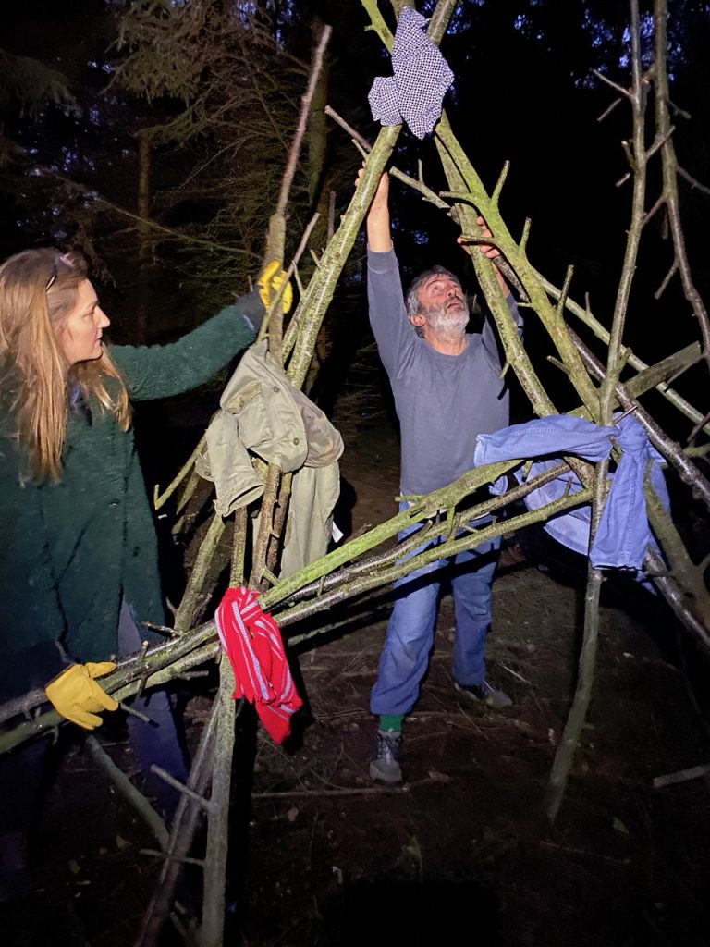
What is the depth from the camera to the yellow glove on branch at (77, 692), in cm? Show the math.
Edges: (48, 700), (116, 700)
Physical size across the line of sight ≈ 22.8 cm
Size in pixels = 116 − 48 = 68 px
Focal length ≈ 580 px
Depth = focal length × physical size / size in pixels = 580 × 22.8 / 68 = 194.5 cm
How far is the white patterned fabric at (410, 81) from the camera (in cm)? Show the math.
Edges: (423, 16), (381, 125)
Physical size across the line of sight ≈ 33.9 cm
Size in pixels = √((423 − 381)² + (125 − 16)²) = 117 px
Depth = focal length × physical size / size in pixels = 580 × 33.9 / 117 = 168.1 cm
